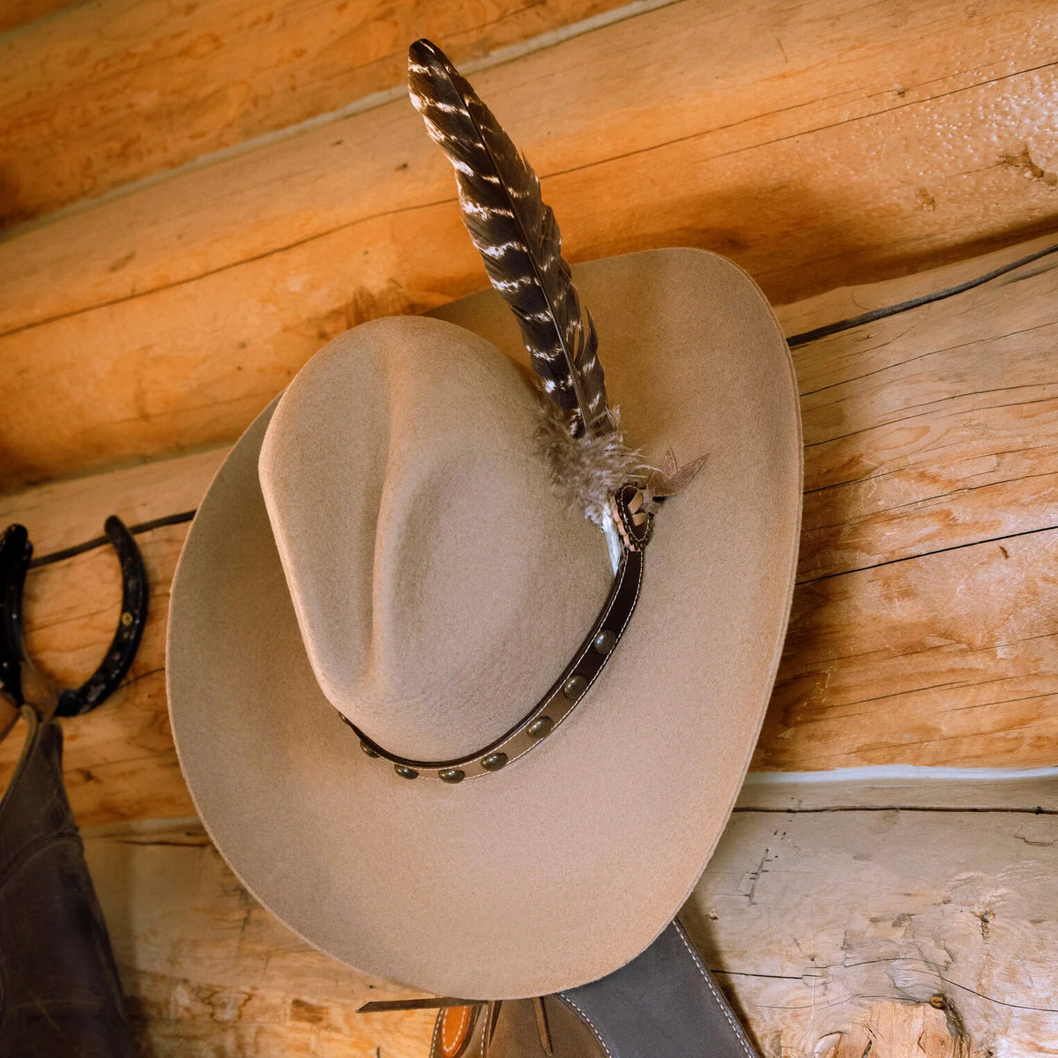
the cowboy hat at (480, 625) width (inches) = 14
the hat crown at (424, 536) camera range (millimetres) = 528
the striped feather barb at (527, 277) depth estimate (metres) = 0.55
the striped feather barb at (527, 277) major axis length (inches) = 8
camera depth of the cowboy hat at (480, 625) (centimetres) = 54
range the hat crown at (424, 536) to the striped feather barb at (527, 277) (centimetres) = 12
